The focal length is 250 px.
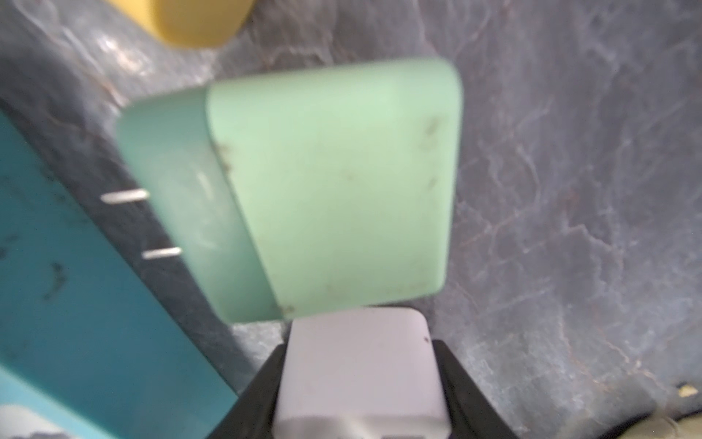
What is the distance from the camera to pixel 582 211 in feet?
0.24

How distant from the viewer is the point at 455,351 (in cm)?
10.5

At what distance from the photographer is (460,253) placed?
0.08 m

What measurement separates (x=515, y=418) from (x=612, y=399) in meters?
0.05

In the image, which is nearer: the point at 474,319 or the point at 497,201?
the point at 497,201

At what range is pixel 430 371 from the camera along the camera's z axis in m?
0.07

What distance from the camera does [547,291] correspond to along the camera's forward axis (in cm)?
8.8

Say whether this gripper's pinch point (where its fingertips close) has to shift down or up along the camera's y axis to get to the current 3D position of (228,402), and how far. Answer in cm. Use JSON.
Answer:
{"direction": "down", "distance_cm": 2.7}

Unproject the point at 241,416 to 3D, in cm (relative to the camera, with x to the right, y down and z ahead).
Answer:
(-2.9, 4.9, 6.4)

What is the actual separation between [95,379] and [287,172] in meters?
0.08

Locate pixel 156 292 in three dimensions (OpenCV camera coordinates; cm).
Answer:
(-6.5, 2.3, 8.1)

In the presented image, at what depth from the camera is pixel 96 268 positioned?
2.60 inches

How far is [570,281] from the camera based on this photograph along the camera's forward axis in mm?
86

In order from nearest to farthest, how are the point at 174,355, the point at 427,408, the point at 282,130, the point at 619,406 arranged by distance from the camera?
the point at 282,130, the point at 427,408, the point at 174,355, the point at 619,406

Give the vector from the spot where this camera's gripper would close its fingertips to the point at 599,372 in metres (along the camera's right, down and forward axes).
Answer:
(0.120, 0.021, 0.024)

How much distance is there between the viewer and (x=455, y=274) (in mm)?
82

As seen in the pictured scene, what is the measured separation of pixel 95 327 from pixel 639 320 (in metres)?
0.19

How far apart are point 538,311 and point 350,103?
0.348 ft

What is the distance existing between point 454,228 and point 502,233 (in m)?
0.01

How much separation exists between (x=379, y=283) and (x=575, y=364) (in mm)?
132

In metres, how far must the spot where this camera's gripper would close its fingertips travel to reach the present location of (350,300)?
0.06

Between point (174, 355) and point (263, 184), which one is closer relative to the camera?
point (263, 184)

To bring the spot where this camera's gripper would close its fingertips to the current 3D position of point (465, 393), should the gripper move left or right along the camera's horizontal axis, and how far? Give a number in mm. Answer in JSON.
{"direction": "right", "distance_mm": 29}

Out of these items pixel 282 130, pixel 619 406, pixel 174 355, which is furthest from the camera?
pixel 619 406

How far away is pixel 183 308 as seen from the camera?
0.09 metres

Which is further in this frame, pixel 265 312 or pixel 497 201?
pixel 497 201

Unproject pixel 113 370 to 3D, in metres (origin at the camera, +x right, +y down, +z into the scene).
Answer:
(-0.065, 0.039, 0.067)
